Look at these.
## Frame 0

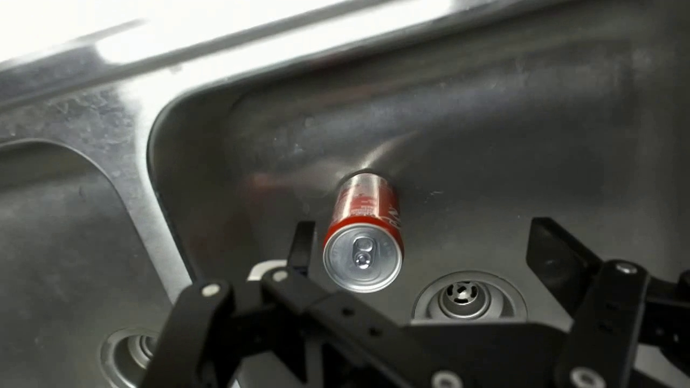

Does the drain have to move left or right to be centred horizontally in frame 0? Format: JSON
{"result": "left"}

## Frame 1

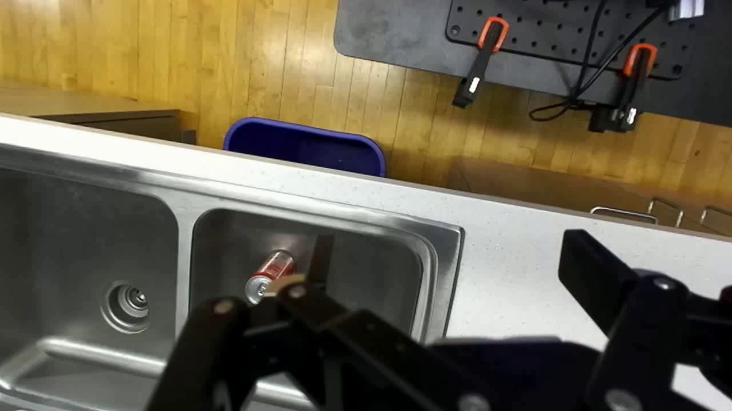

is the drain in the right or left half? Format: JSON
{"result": "left"}

